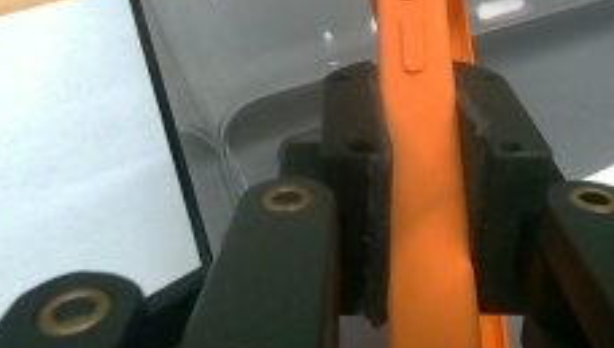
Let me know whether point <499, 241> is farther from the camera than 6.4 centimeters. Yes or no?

Yes

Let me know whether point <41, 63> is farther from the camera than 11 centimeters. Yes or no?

Yes

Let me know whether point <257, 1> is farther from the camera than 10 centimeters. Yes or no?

Yes

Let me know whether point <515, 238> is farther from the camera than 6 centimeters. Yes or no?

Yes

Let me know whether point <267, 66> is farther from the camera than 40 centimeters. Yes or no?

No

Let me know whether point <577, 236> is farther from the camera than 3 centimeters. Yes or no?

Yes

